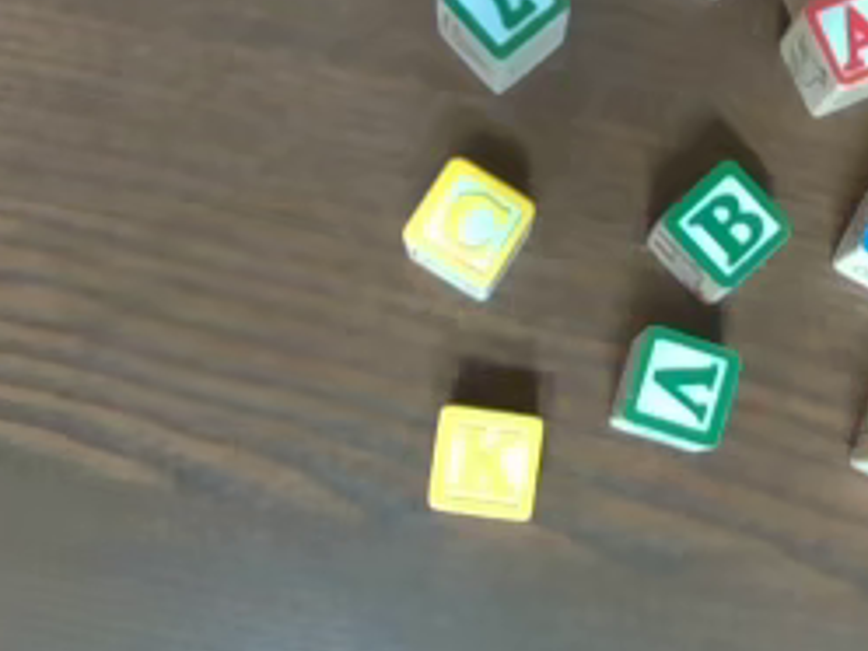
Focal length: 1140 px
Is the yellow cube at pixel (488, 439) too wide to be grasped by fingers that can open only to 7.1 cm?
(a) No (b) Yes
(a) No
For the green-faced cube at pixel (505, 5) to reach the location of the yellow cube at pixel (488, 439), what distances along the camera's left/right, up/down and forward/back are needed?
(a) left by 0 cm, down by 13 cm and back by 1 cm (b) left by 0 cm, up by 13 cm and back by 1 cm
(a) left by 0 cm, down by 13 cm and back by 1 cm
